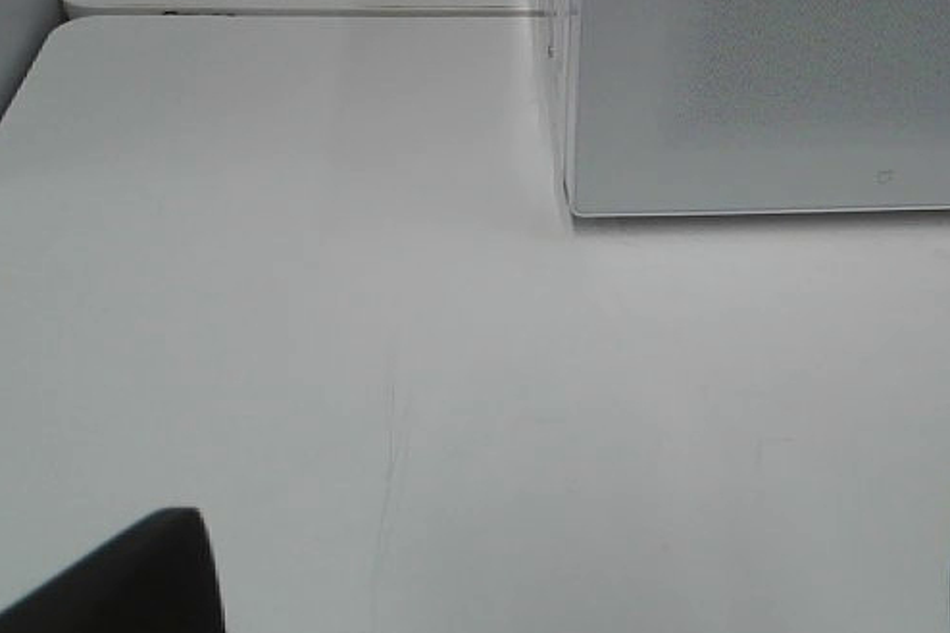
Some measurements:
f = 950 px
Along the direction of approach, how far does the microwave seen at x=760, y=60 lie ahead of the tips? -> Approximately 15 inches.
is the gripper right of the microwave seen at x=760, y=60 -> no
